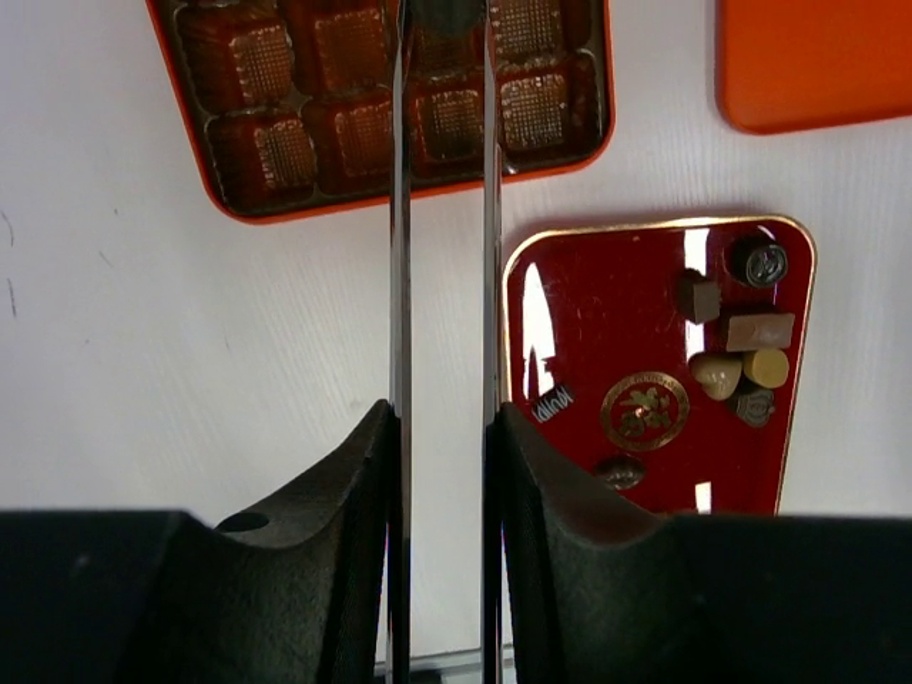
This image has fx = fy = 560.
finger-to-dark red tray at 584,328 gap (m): 0.195
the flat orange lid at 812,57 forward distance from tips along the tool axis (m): 0.201
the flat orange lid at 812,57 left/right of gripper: right
